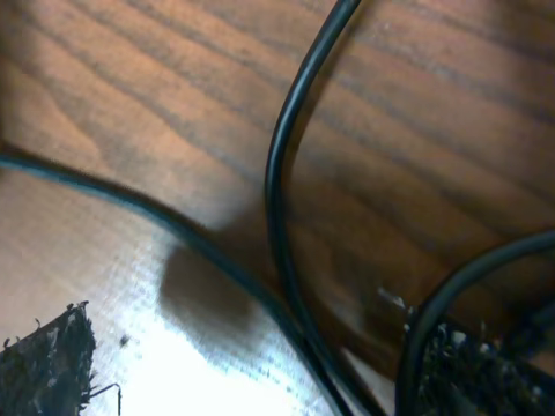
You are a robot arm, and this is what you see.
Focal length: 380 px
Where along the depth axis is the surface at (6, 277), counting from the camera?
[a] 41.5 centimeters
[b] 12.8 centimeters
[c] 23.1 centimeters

[b] 12.8 centimeters

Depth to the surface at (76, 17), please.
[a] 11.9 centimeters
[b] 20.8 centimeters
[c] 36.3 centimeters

[a] 11.9 centimeters

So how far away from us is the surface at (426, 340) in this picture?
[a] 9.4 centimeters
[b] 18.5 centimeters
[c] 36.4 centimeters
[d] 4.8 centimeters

[a] 9.4 centimeters

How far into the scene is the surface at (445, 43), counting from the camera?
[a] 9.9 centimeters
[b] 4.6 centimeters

[a] 9.9 centimeters

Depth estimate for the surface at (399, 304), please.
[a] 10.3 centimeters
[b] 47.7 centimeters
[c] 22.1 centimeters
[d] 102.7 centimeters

[a] 10.3 centimeters

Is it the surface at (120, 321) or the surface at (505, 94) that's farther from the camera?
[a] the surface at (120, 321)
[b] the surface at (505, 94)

[a] the surface at (120, 321)

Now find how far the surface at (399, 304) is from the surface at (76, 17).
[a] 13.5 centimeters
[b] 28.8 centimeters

[a] 13.5 centimeters

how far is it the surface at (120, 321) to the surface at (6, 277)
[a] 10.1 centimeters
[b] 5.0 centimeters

[b] 5.0 centimeters

